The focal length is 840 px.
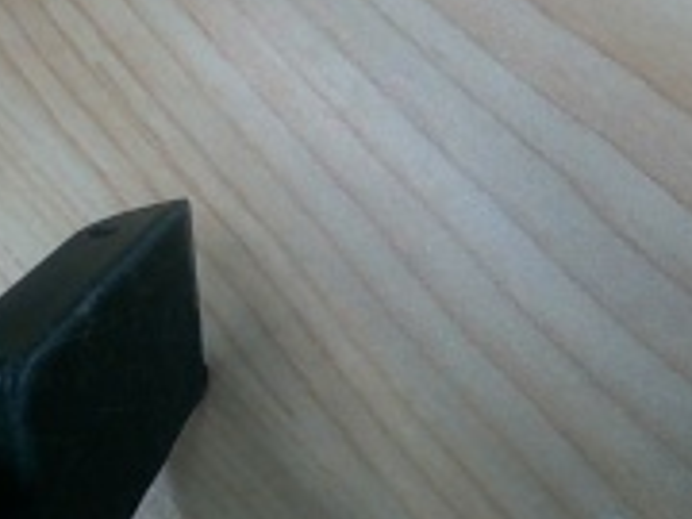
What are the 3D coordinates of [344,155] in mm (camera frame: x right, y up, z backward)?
(0, 15, -118)

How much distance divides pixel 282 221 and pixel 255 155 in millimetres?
11

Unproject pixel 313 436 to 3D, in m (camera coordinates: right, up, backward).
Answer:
(-0.004, -0.021, -0.103)

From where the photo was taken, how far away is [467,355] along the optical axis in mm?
104

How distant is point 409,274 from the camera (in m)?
0.109

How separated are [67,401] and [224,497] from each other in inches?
1.39

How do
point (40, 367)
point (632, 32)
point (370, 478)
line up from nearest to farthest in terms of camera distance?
point (40, 367) < point (370, 478) < point (632, 32)

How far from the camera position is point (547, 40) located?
12.2cm

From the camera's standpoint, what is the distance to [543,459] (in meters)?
0.098

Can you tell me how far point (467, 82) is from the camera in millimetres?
120

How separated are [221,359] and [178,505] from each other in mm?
18

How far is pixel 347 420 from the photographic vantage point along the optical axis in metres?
0.103

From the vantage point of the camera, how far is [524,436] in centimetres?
9.9

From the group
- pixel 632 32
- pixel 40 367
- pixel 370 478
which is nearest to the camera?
pixel 40 367

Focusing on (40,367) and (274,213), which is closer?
(40,367)

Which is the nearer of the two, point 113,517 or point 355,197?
point 113,517

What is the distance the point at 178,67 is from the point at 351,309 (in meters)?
0.047

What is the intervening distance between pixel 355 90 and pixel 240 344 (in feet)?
0.133

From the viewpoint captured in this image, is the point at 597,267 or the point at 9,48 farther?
the point at 9,48

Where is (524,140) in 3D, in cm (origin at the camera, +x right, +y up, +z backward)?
(2.5, 1.7, -11.5)

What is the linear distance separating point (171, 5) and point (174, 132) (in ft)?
0.078

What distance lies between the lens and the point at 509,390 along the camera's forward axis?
10.2 centimetres

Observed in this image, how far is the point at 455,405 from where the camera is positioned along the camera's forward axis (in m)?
0.102
